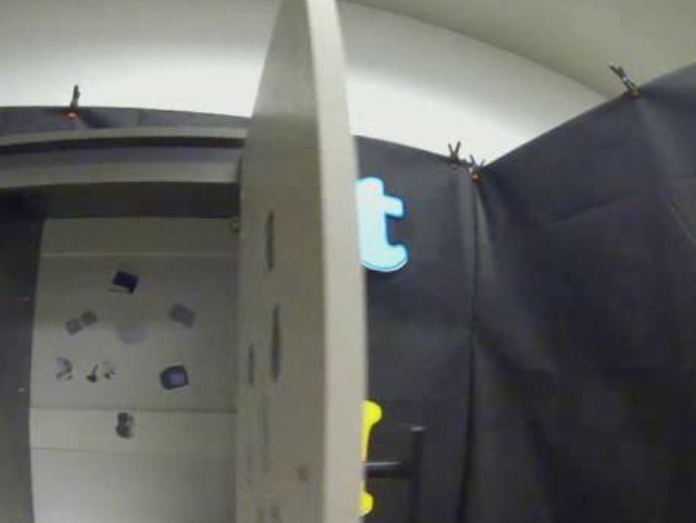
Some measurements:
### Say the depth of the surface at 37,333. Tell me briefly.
Along the camera's viewing axis, the surface at 37,333 is 71.9 cm out.

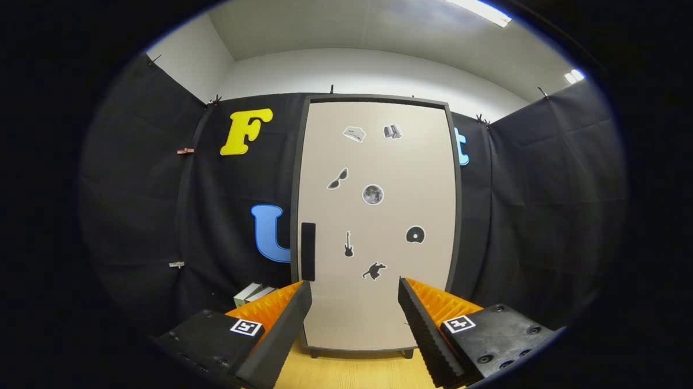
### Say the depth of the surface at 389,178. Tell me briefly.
Along the camera's viewing axis, the surface at 389,178 is 37.7 cm out.

